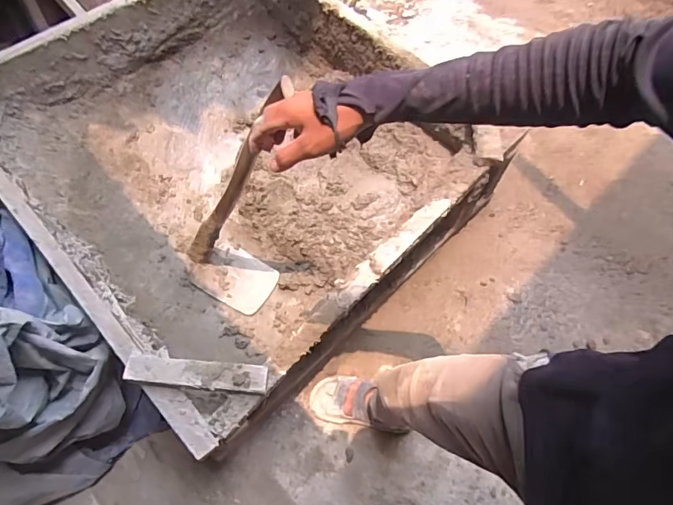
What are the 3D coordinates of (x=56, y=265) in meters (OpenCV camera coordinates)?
(-0.630, 0.028, 1.006)

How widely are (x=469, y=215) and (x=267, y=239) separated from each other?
662 mm

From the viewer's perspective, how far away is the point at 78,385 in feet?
3.21

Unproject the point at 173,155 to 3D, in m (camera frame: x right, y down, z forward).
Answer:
(-0.567, -0.335, 1.550)

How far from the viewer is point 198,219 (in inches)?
56.72

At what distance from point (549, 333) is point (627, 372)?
1013 mm

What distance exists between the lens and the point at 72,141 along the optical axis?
59.03 inches

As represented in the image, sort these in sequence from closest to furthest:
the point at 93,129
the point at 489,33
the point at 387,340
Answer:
the point at 387,340
the point at 93,129
the point at 489,33

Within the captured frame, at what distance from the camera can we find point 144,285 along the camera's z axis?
126.7 cm

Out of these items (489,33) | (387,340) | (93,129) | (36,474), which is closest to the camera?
(36,474)

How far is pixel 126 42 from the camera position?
5.003 feet

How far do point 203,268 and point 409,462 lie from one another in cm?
78.7

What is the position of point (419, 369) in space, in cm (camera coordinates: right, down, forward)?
(13.5, 19.1, 74.6)

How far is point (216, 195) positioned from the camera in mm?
1503

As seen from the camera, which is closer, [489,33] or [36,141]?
[36,141]

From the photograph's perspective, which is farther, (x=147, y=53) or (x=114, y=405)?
(x=147, y=53)

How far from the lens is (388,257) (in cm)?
107.0

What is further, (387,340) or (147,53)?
(147,53)

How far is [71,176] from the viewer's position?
1421 millimetres

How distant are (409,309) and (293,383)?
0.41m

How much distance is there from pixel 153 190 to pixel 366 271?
32.58 inches

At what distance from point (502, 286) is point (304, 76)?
103.9cm

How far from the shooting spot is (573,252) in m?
1.54
